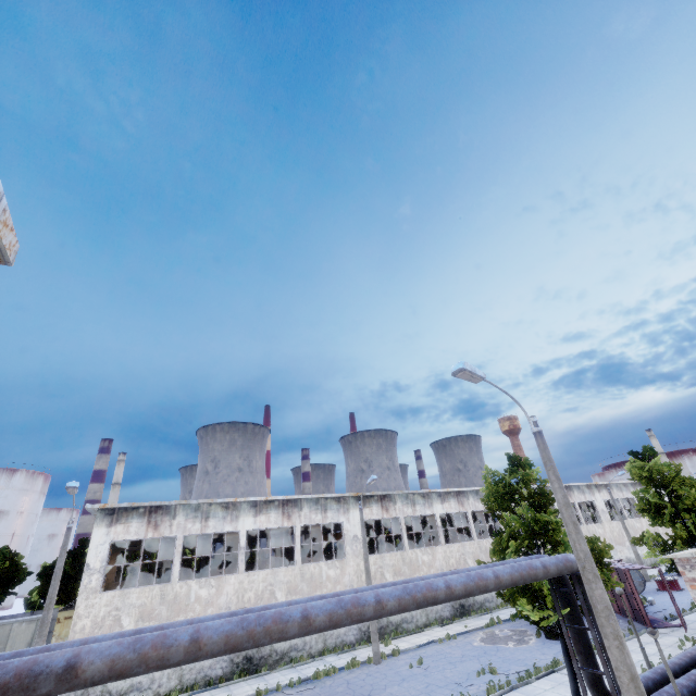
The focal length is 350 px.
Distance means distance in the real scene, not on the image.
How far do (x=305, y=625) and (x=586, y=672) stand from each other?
1080 cm

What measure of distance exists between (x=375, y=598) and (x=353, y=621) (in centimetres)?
71

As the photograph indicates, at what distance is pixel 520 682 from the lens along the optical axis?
15.9 meters

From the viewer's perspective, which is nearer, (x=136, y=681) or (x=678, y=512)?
(x=136, y=681)

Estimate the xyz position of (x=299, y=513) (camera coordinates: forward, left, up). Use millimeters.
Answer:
(27125, 3772, -12927)

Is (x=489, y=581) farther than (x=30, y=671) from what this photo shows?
Yes

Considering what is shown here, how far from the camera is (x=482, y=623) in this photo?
26906 millimetres

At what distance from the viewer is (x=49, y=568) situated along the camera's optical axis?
36938mm

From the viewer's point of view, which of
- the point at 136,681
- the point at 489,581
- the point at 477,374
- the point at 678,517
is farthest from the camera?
the point at 678,517

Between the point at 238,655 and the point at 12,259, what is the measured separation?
84.8 ft

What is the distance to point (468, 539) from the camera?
54438 millimetres

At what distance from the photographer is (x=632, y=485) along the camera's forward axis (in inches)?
1967

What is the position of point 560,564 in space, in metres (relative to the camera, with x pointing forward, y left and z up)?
(11.46, -7.00, -7.15)

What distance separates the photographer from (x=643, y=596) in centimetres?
2722

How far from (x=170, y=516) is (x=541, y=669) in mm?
22580

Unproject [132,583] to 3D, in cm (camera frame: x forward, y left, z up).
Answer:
(3431, 2128, -2321)

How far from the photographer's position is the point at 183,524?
76.6ft

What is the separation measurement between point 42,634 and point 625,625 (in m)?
32.7

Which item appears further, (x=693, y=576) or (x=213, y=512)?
(x=213, y=512)

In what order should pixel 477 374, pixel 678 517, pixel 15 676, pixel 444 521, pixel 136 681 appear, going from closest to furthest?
pixel 15 676 → pixel 477 374 → pixel 136 681 → pixel 678 517 → pixel 444 521

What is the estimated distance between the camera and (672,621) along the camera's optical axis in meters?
22.1

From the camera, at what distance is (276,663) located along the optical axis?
22.2 m

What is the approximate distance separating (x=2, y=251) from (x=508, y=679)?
2461 centimetres
